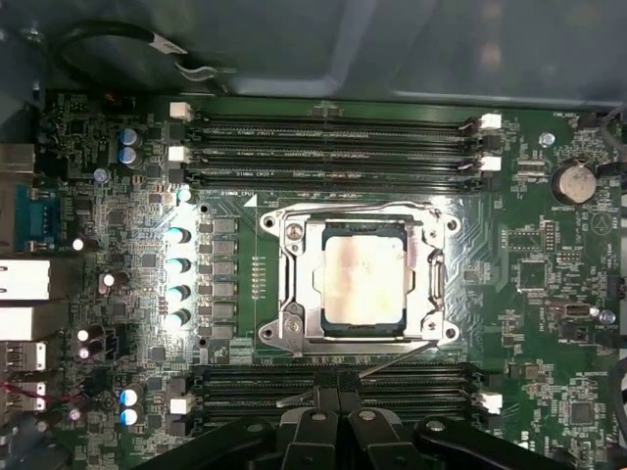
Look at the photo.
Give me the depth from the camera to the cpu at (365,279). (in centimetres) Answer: 19 cm.
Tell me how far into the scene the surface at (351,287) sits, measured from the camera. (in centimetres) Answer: 19 cm.
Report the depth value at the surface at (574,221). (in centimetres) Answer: 21 cm.
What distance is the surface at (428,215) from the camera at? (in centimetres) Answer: 20 cm.
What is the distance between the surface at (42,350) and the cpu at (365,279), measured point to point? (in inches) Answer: 6 in.
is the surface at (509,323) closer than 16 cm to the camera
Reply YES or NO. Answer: NO.
